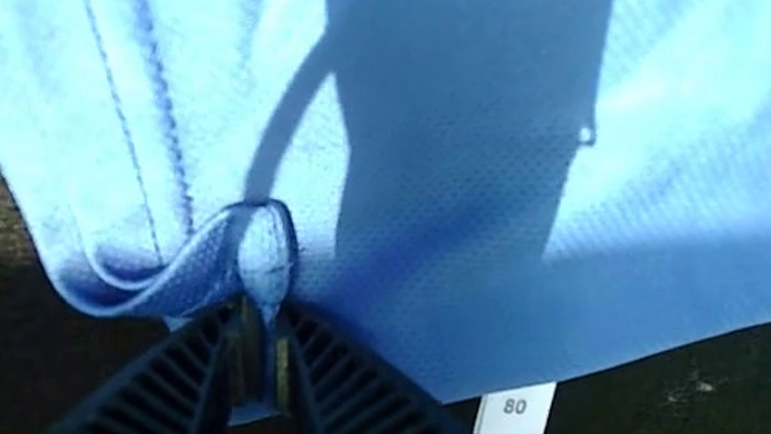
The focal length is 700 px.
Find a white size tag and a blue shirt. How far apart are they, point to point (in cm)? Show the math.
White size tag: at (515, 413), depth ≈ 16.9 cm
Blue shirt: at (467, 88), depth ≈ 11.3 cm
Gap across the image ≈ 7.1 cm
Depth gap = 16.9 − 11.3 = 5.6 cm
Distance = √(gap across the image² + depth gap²) = √(7.1² + 5.6²) = 9.0 cm
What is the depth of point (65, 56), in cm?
10.1
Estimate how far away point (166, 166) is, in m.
0.12
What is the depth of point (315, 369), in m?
0.11
